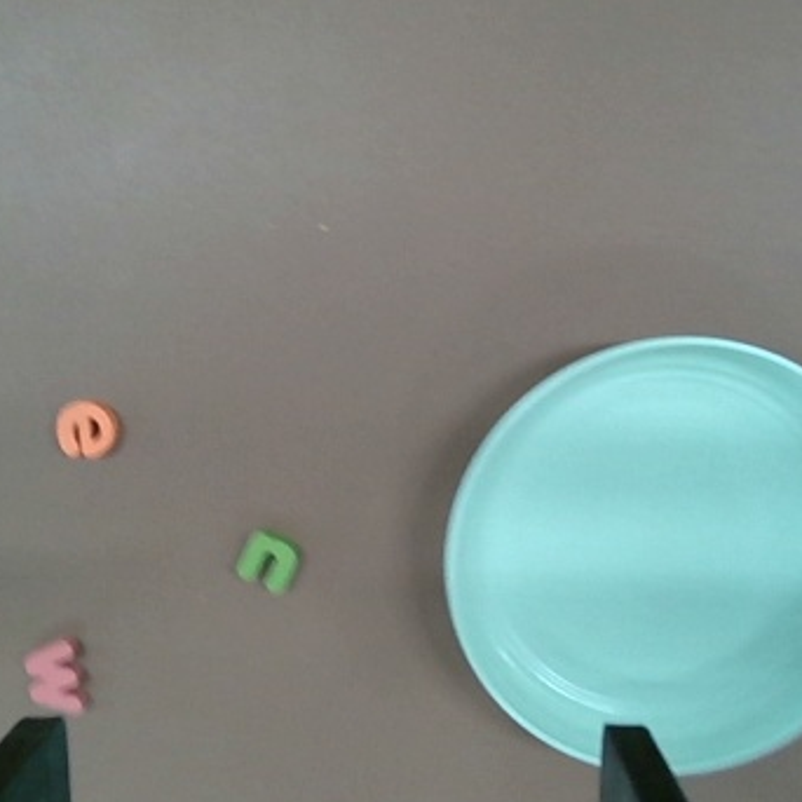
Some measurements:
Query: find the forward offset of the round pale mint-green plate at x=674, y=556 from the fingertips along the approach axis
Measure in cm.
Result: Roughly 24.3 centimeters.
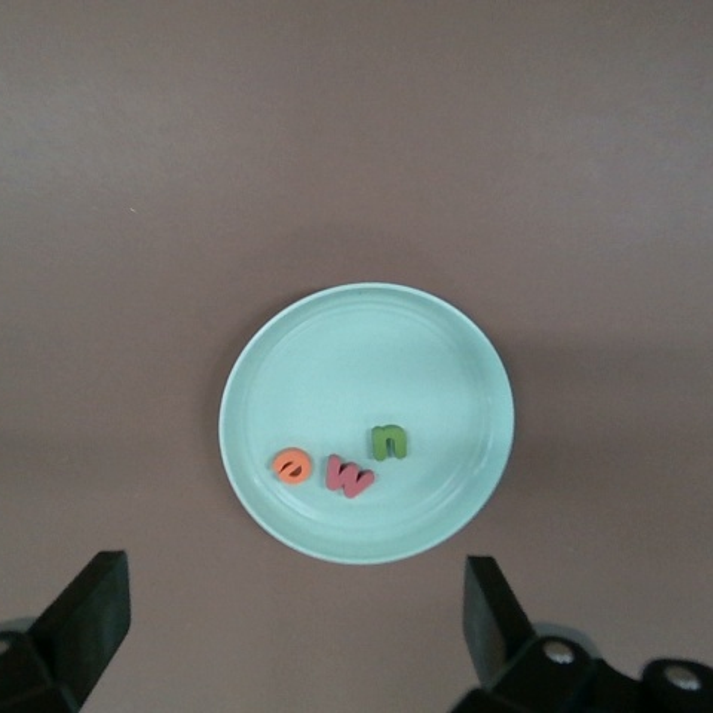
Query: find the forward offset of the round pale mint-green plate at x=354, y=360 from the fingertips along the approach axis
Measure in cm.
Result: Roughly 23.4 centimeters.
